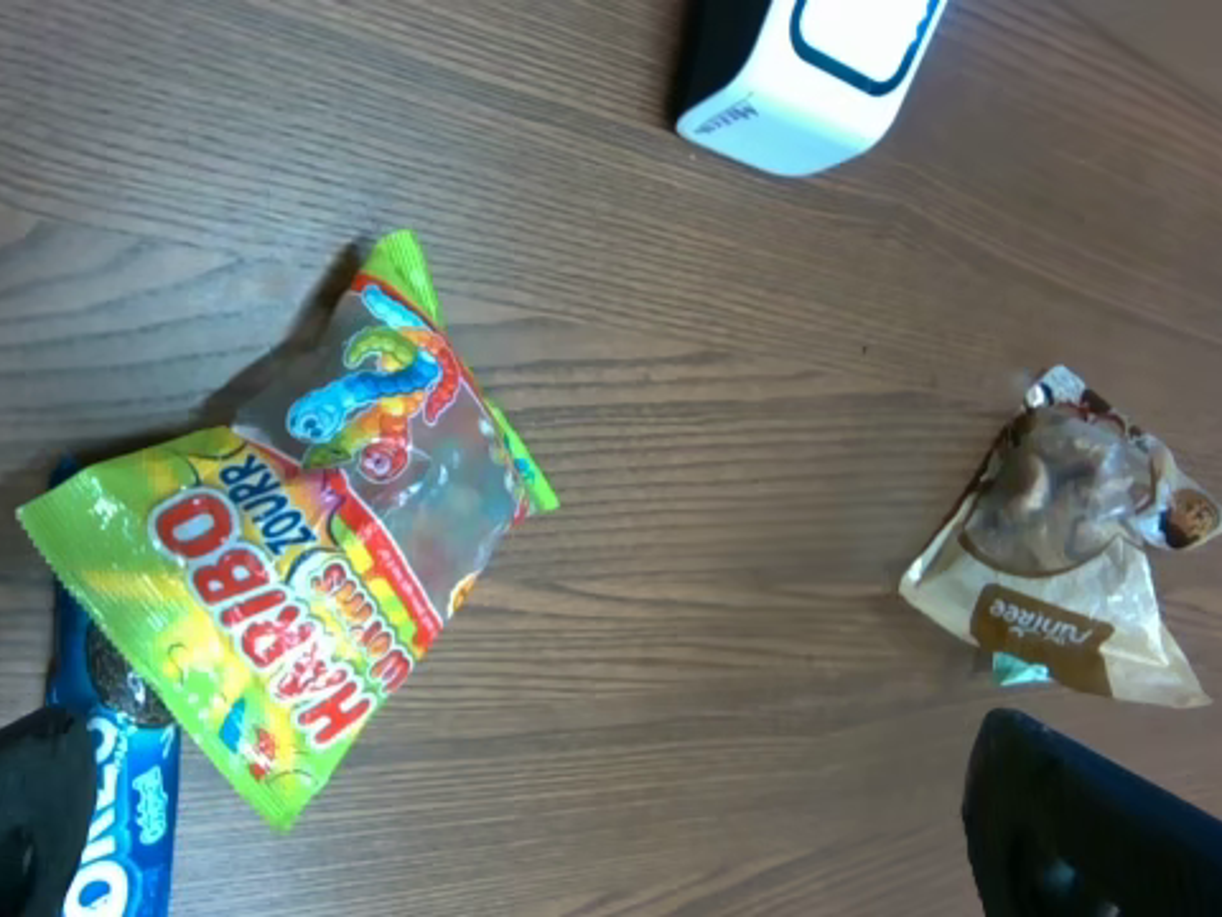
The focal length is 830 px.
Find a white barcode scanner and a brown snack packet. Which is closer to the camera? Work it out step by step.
White barcode scanner: pixel (800, 64), depth ≈ 34.1 cm
Brown snack packet: pixel (1032, 582), depth ≈ 48.4 cm
Depths: 34.1 < 48.4
Answer: white barcode scanner
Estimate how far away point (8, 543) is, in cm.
28.1
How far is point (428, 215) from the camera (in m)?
0.338
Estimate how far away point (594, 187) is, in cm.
37.4
